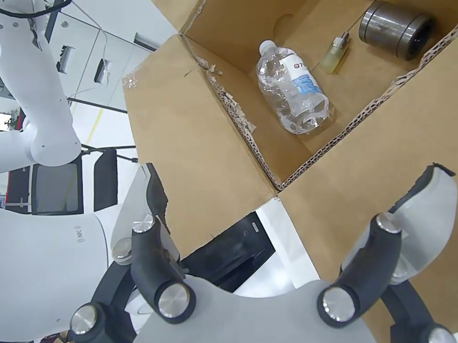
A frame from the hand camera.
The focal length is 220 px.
### how wide would u say the bottle is
8.1 cm

